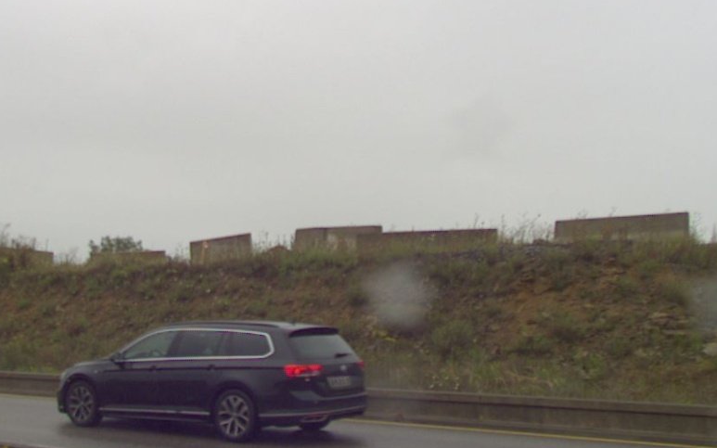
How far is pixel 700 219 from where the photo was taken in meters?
22.6

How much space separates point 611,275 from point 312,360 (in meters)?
11.9

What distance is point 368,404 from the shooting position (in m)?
9.99

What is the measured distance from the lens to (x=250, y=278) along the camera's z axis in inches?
1011

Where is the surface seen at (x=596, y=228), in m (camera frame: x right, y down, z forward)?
(6.19, 0.16, 25.83)

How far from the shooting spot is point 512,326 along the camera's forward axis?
66.5ft

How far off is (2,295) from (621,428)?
23670mm

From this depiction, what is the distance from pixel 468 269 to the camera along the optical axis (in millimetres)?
22326

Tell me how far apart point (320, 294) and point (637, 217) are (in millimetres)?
8386

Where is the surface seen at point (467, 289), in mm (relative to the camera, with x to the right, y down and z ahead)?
(2431, 1490, 21894)

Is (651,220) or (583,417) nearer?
(583,417)

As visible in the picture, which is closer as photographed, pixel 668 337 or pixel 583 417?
pixel 583 417

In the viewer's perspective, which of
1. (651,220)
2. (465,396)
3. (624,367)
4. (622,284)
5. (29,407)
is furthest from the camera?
(651,220)

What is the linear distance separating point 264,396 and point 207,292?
15385 mm

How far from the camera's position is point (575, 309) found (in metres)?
20.3

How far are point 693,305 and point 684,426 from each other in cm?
860

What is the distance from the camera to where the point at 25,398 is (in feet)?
57.6

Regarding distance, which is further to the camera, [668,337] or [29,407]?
[668,337]

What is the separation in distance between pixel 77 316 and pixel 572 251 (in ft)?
47.5

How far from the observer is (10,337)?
27424 millimetres

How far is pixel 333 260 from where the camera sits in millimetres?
24570

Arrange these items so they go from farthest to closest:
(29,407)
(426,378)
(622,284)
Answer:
(622,284) → (29,407) → (426,378)

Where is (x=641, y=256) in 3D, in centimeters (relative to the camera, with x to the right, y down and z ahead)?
(610, 74, 2150)
